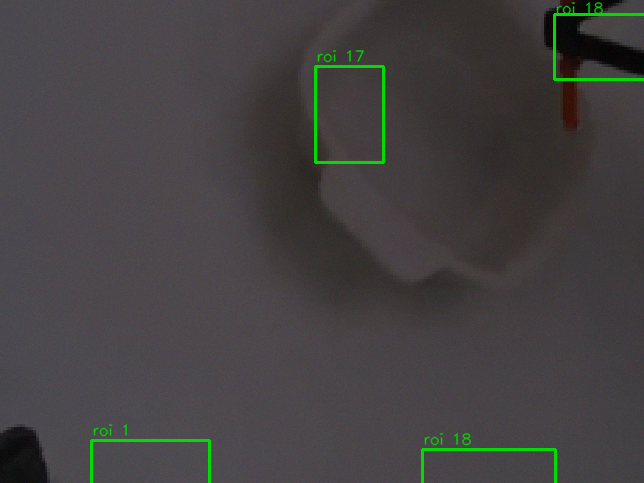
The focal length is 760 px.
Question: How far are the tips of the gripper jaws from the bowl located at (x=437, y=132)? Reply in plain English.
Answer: Right now, the bowl located at (x=437, y=132) is 32.5 cm from the gripper tips.

